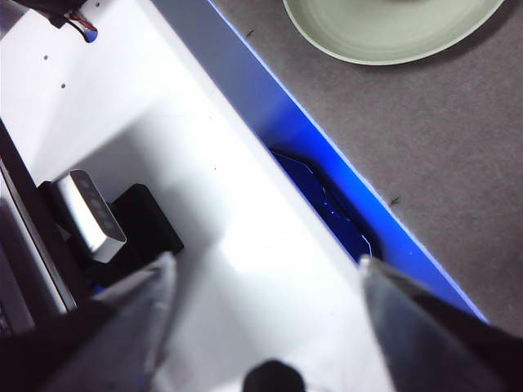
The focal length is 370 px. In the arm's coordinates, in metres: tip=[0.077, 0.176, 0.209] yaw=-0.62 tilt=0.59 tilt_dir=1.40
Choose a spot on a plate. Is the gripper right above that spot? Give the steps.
Plate: pixel (360, 32)
Going straight down, the gripper lands at: (329, 258)
Error right in the picture ≈ 0.032 m
Error up in the picture ≈ 0.203 m
Picture right, in the arm's axes = (cos(yaw), sin(yaw)) = (cos(-0.62), sin(-0.62)) = (0.814, -0.581)
Picture up, in the arm's axes = (-sin(yaw), cos(yaw)) = (0.581, 0.814)
Move = error right · picture right + error up · picture up = 0.032 · (0.814, -0.581) + 0.203 · (0.581, 0.814) = (0.144, 0.147) m
New position = tip + move = (0.077, 0.176) + (0.144, 0.147) = (0.221, 0.323) m
Length of the move = √(0.144² + 0.147²) = 0.206 m
Lined up (within 0.02 m)? 0.206 ≥ 0.02, so no
